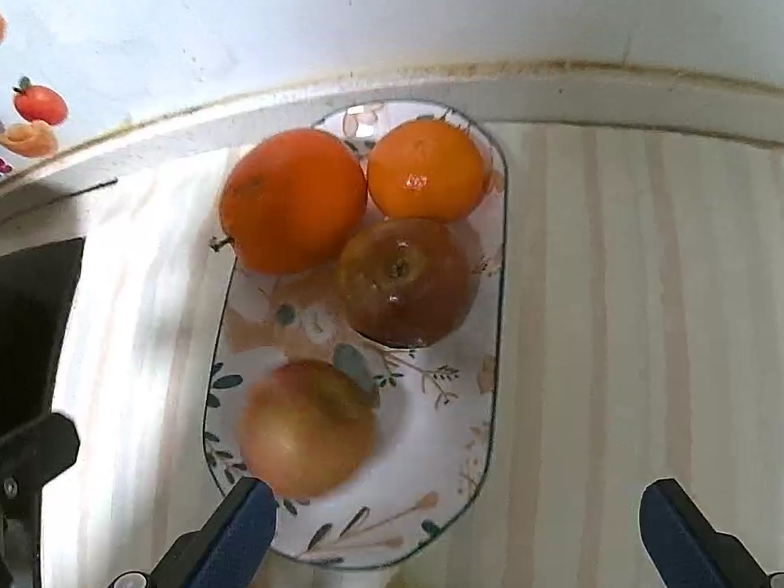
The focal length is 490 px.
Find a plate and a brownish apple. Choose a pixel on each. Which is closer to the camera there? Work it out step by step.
Plate: at (421, 476), depth ≈ 23.8 cm
Brownish apple: at (404, 275), depth ≈ 21.1 cm
Depths: 21.1 < 23.8
Closer to the camera: brownish apple
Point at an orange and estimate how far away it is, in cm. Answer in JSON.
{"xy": [295, 197], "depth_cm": 21.9}
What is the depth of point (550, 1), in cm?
21.3
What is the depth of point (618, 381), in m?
0.249
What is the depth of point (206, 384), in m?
0.279
